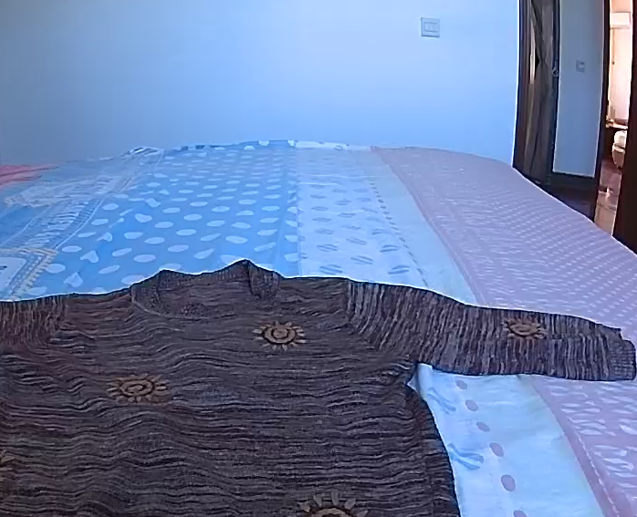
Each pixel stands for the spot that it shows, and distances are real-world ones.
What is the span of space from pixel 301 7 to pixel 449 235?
5.957 ft

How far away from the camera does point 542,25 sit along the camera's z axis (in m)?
3.770

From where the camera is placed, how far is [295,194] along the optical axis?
105.8cm

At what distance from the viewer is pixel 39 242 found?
0.828m

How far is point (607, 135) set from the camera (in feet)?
13.971

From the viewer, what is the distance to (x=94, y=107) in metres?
2.364

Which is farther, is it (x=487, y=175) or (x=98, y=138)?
(x=98, y=138)

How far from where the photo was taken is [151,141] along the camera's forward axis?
2442 millimetres

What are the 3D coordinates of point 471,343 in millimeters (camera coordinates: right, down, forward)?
(155, 80, 546)

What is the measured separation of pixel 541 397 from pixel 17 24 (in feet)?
8.673

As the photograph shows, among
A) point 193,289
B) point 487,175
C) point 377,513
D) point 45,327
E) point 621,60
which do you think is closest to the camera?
point 377,513

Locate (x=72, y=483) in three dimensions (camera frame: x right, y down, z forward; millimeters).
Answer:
(-170, 153, 338)

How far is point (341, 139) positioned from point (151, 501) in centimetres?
230.3

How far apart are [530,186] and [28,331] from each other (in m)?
1.134

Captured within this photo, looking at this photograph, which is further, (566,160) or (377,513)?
(566,160)

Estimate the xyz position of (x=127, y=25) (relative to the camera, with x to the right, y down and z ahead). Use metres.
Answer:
(-0.797, -1.080, 2.264)

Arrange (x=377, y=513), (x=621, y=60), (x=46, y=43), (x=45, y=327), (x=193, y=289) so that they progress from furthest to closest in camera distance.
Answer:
(x=621, y=60)
(x=46, y=43)
(x=193, y=289)
(x=45, y=327)
(x=377, y=513)

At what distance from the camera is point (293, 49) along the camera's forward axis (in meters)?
2.368

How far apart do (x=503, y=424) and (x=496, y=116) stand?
7.682 feet

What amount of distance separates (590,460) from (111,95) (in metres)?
2.447

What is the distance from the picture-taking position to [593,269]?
0.773m

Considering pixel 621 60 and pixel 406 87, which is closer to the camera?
pixel 406 87

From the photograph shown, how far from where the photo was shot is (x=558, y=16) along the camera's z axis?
3.758 metres
